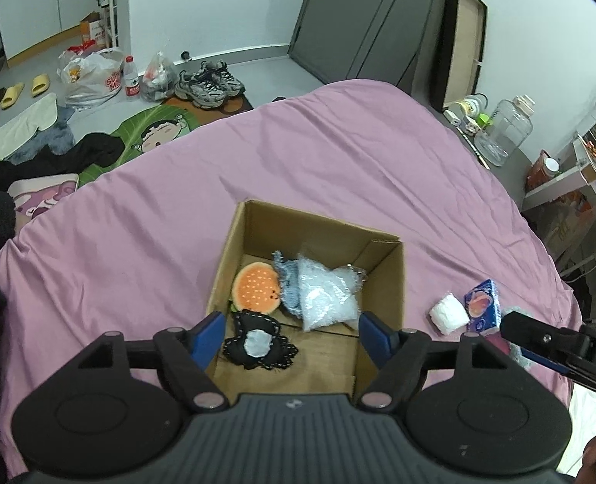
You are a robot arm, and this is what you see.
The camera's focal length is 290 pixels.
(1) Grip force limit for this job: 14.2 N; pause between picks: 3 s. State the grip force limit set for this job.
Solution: 14.2 N
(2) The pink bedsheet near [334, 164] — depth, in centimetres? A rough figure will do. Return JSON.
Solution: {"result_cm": 42}
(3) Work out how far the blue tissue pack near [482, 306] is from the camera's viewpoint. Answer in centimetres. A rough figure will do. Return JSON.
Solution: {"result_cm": 32}
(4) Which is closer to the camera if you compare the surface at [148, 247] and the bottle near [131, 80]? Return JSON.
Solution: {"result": "surface at [148, 247]"}
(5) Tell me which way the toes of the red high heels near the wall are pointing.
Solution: The shoes near the wall are grey sneakers, not red high heels.
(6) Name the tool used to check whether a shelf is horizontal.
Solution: A spirit level
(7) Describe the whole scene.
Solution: A black gripper with blue pads is held over an open cardboard box on a bed with a pinkish-purple sheet. The box holds a few small items, including a round orange one with pale dots and a black one with a white centre. Shoes, plastic bags and a green mat with a cartoon face lie on the floor beyond, and a clear glass jar stands at the right.
